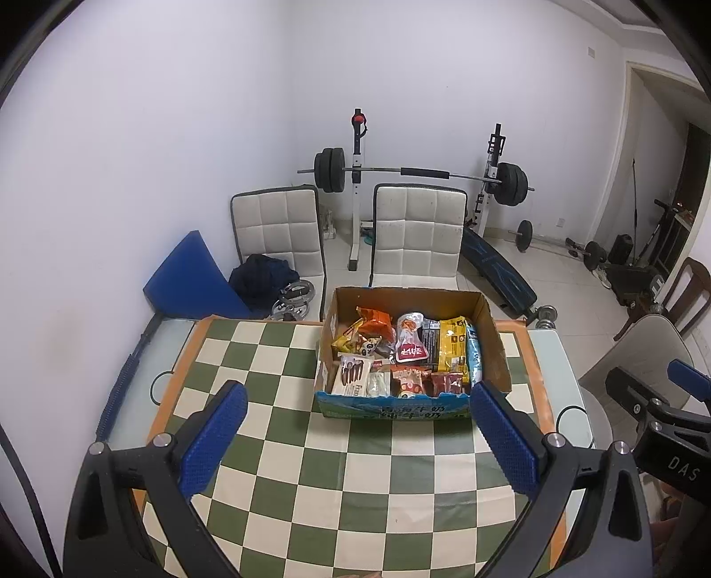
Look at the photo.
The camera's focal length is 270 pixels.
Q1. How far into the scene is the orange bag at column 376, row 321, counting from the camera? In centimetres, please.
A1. 55.4

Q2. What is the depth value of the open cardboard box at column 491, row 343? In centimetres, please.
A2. 49.3

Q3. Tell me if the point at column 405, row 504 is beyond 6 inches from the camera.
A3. Yes

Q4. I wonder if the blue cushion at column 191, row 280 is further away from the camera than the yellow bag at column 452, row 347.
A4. Yes

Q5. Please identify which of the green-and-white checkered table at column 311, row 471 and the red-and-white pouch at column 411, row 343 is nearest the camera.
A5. green-and-white checkered table

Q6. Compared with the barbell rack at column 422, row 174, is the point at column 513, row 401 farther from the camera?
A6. No

